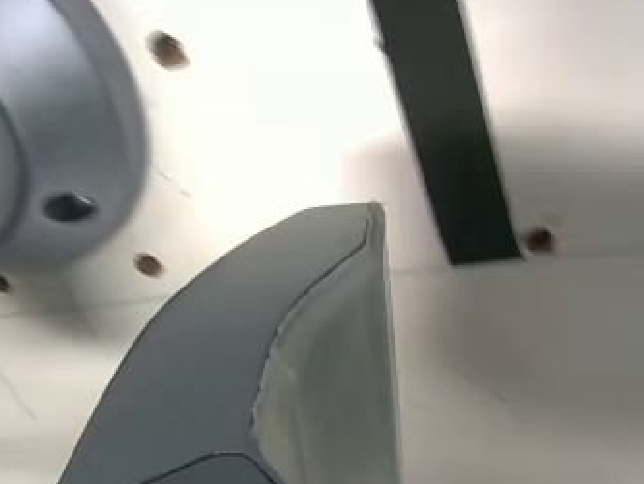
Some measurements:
**I'd like to know how much farther the surface at 488,297 is than the surface at 109,415 from where the camera is. (in centimetres) Leave out the unit.**
12.3

**Work out how far the surface at 91,213 is from the camera's viewpoint. (in centimetres) Leave out the unit.**
20.6

**what is distance of the surface at 422,64 to the camera
(in centimetres) Leave out the unit.**
17.3

**Give me the range from the camera to the surface at 565,349. (in centimetres) Leave out the unit.**
20.9

**What is the depth value of the surface at 194,469 (centimetres)? Leave out the unit.**
7.3

**Can you tell if the surface at 434,140 is more than 25 cm away from the camera?**
nope

**Now find how far the surface at 194,469 is from the surface at 422,64. (in centimetres) Leave out the unit.**
12.3

